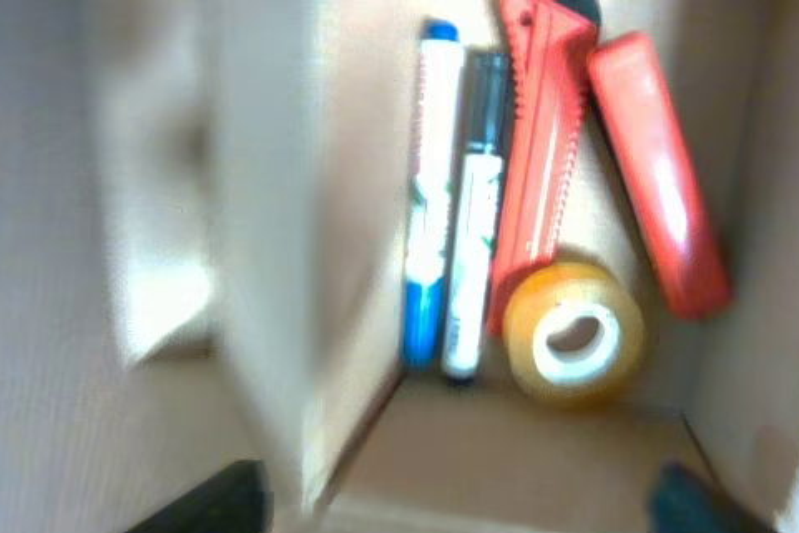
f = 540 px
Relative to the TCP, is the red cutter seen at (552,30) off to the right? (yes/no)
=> Yes
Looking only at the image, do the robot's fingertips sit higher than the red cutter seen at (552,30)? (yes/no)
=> No
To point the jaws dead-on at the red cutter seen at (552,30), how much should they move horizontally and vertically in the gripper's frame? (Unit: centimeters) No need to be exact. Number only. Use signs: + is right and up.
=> [4, 7]
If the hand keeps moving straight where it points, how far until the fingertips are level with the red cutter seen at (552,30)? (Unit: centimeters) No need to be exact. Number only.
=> 15
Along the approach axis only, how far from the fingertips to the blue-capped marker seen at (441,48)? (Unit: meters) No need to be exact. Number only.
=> 0.16
